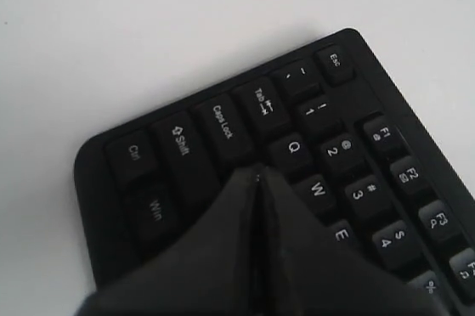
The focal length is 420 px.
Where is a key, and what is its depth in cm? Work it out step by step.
Pixel: (130, 154)
Endpoints: (111, 167), (152, 150)
Apparent size = √((152 − 111)² + (167 − 150)²) = 44 px
Actual size ≈ 1.7 cm
Distance from the camera = focal length × actual size ÷ apparent size = 420 × 1.7 ÷ 44 = 16.2 cm
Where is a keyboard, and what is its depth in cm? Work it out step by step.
Pixel: (319, 113)
Endpoints: (84, 144), (460, 181)
Apparent size = √((460 − 84)² + (181 − 144)²) = 378 px
Actual size ≈ 15.3 cm
Distance from the camera = focal length × actual size ÷ apparent size = 420 × 15.3 ÷ 378 = 17.0 cm
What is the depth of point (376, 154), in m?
0.170
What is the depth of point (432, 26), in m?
0.223
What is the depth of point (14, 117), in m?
0.193
